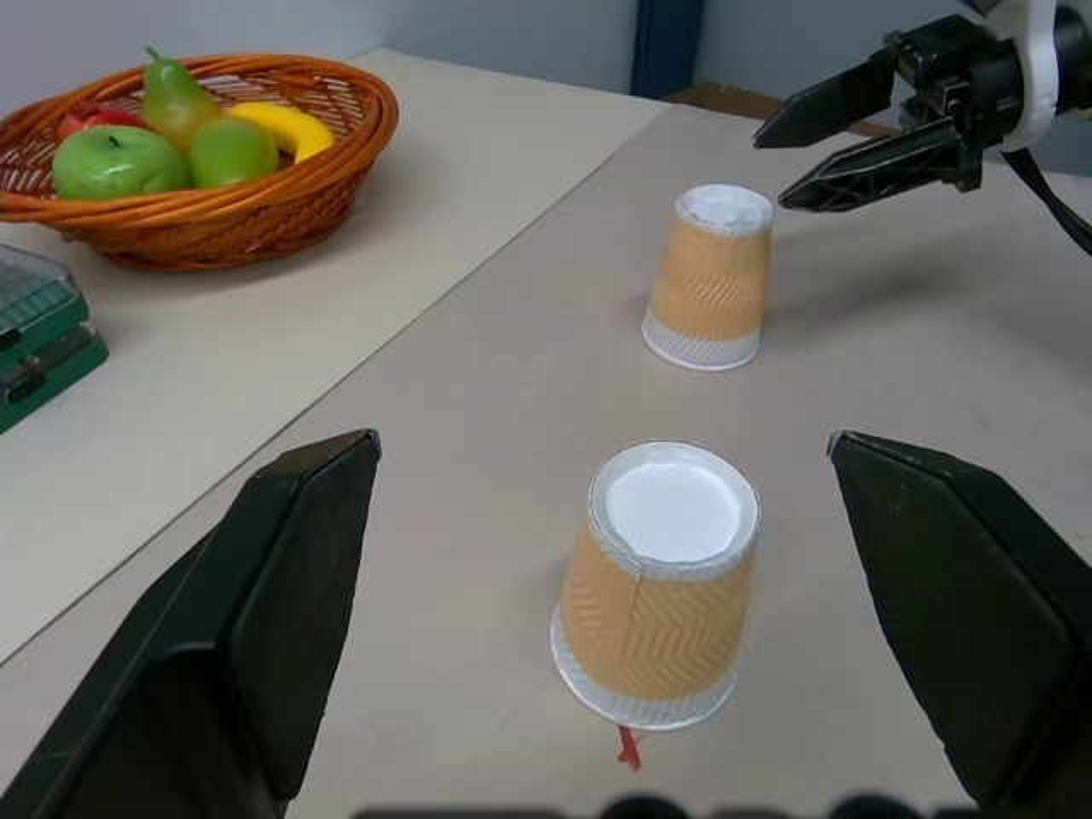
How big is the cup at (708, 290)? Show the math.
Actual span ≈ 9.9 cm
Opposite edges: (695, 369), (726, 184)
Span in the image = √((726 − 695)² + (369 − 184)²) = 188 px
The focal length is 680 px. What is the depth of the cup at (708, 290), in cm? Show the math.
Distance from the camera = focal length × actual span ÷ span in the image = 680 × 9.9 ÷ 188 = 35.8 cm
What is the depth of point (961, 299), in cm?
42.3
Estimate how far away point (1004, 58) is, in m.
0.290
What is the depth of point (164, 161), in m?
0.418
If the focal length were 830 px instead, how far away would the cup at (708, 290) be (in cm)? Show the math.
Distance from the camera = focal length × actual span ÷ span in the image = 830 × 9.9 ÷ 188 = 43.7 cm
